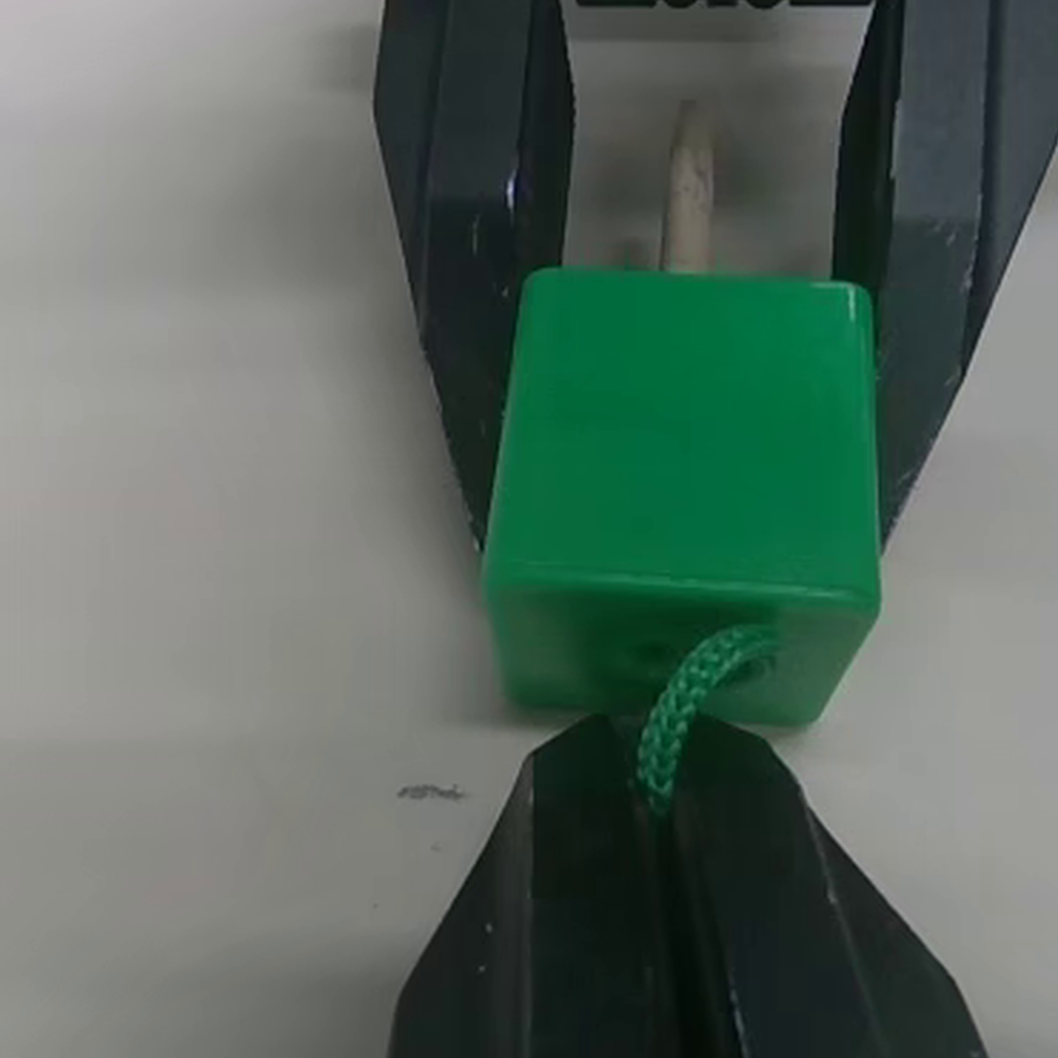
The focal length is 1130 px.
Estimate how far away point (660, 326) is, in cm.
9.0
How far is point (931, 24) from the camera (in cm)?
9.4
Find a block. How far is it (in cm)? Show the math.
Pixel: (688, 434)
Opposite edges: (498, 487), (877, 507)
Apparent size = sqrt((877 - 498)^2 + (507 - 487)^2) = 380 px
True size ≈ 2.9 cm
Distance from the camera = focal length * true size / apparent size = 1130 * 2.9 / 380 = 8.6 cm
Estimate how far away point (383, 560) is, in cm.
11.2
